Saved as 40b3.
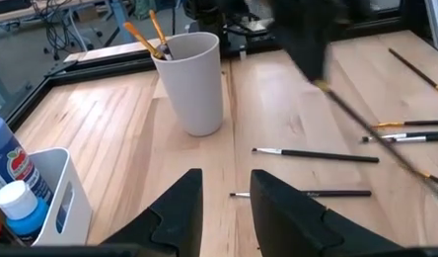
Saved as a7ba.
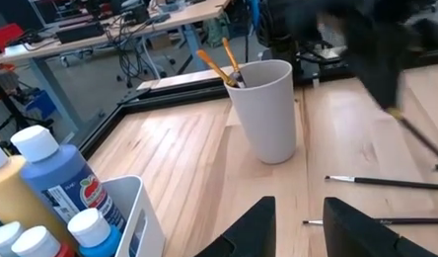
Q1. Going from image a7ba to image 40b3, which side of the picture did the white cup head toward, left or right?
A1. left

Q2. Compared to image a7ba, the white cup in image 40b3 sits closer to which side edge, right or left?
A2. left

